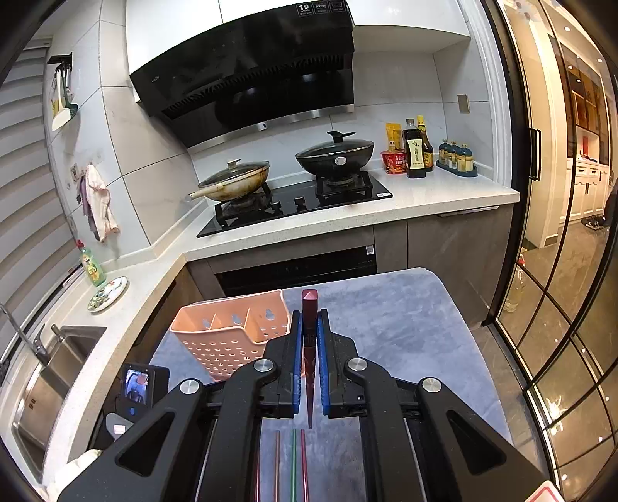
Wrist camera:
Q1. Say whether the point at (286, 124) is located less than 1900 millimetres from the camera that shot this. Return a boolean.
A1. True

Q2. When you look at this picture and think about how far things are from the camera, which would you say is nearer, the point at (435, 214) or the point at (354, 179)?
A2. The point at (435, 214)

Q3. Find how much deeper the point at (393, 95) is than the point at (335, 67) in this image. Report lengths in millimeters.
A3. 217 millimetres

